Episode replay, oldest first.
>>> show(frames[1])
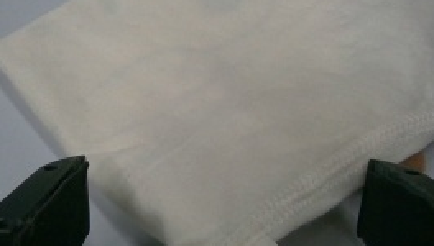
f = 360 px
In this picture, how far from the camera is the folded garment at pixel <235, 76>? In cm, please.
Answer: Roughly 12.7 cm
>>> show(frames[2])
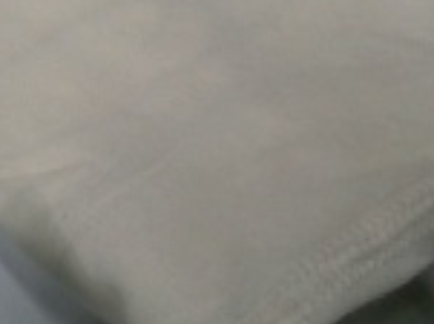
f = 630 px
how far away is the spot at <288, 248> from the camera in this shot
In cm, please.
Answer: Roughly 7.9 cm
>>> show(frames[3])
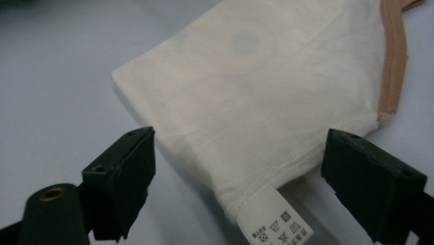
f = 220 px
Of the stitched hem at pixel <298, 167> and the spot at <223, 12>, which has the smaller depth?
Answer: The stitched hem at pixel <298, 167>
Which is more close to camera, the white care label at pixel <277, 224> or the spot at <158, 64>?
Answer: The white care label at pixel <277, 224>
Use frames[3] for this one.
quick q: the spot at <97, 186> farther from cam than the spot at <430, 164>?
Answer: No
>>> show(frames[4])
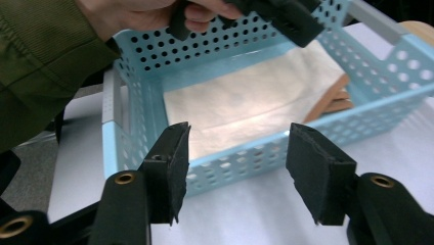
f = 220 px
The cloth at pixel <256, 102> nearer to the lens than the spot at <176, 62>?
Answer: Yes
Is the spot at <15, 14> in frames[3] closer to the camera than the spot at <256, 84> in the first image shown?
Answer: No
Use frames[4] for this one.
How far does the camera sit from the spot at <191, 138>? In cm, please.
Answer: Roughly 26.5 cm
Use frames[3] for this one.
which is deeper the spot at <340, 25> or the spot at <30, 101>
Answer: The spot at <30, 101>
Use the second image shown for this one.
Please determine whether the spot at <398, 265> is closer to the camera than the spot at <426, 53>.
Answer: Yes
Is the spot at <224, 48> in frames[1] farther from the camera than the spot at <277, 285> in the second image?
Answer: Yes
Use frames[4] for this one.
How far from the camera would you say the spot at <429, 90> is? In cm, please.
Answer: Roughly 17.6 cm
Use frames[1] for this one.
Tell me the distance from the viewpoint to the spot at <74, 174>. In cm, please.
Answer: Roughly 8.0 cm
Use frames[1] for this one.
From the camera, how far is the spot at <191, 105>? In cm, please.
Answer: Roughly 10.6 cm
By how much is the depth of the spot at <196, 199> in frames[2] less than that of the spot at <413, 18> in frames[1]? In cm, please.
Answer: 4.1 cm
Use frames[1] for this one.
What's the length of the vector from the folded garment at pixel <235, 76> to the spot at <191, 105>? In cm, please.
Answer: Roughly 2.8 cm
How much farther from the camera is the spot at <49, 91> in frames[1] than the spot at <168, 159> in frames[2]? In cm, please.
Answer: 3.5 cm
